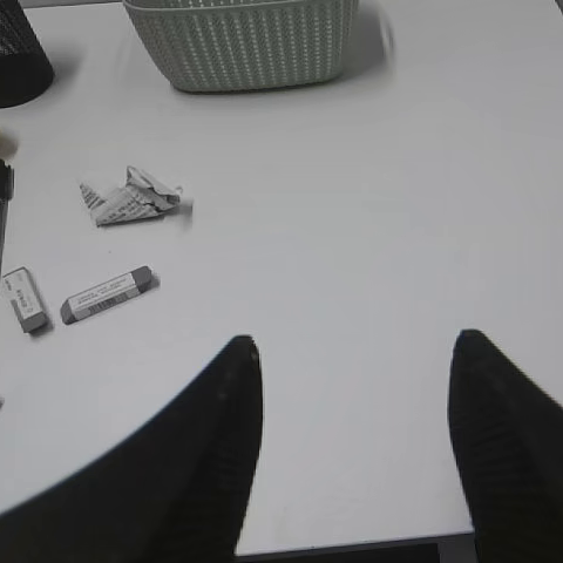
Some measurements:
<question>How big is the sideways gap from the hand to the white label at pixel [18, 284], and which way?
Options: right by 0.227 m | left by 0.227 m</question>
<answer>left by 0.227 m</answer>
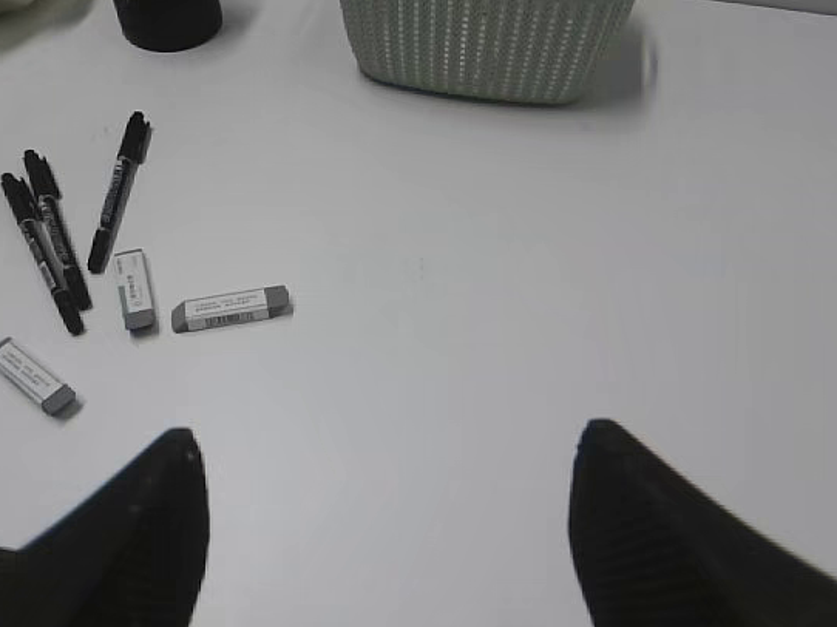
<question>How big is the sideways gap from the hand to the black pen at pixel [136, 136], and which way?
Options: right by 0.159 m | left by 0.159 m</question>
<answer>left by 0.159 m</answer>
